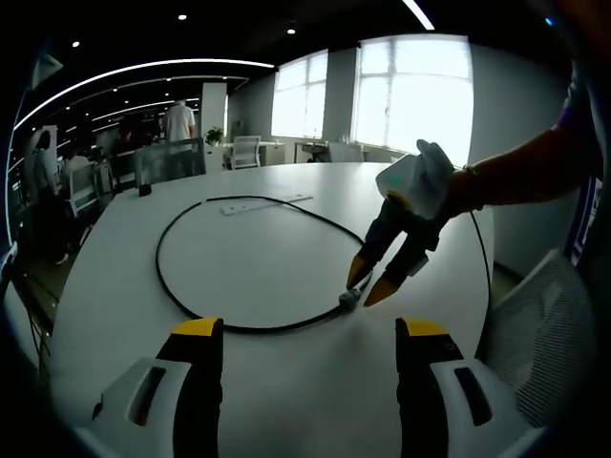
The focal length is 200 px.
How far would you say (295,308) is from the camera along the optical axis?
248 millimetres

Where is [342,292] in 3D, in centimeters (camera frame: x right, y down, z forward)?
(4.7, 8.9, 27.9)

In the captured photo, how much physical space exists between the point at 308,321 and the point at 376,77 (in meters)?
3.41

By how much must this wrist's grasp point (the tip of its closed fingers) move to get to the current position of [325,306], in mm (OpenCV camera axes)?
(17, 42, 138)

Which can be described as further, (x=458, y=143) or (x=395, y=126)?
(x=395, y=126)

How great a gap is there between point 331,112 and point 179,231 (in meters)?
3.67

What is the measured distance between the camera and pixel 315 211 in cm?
55.3

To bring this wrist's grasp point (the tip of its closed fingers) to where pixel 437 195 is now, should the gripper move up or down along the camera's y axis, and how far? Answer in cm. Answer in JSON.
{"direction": "up", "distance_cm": 9.5}

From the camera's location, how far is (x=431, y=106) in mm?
1872

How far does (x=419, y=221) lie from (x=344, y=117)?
349.5 centimetres

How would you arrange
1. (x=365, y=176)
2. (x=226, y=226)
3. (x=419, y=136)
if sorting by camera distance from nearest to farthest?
(x=226, y=226), (x=365, y=176), (x=419, y=136)

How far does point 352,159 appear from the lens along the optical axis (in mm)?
1775

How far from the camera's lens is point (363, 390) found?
0.485 ft

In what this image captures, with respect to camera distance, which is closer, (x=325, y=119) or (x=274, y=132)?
(x=325, y=119)

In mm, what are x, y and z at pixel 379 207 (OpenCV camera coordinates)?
(229, -75, 631)

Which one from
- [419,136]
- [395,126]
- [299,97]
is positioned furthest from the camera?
[299,97]

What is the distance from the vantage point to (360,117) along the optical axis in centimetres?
284.5

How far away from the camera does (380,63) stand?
2175 mm

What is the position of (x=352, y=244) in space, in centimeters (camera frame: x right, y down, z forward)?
(8.8, 2.9, 40.5)

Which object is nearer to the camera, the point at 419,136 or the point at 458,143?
the point at 458,143

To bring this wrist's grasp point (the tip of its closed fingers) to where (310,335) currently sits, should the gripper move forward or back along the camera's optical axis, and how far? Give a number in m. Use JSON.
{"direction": "forward", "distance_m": 0.096}

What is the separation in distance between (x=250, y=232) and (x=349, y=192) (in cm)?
46.4

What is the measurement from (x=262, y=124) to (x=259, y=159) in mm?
2562

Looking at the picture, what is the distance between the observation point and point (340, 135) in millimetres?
3245

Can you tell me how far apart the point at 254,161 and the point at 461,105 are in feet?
11.19

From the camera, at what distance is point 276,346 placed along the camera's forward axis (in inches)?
7.60

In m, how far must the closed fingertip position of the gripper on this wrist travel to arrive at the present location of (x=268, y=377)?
0.11
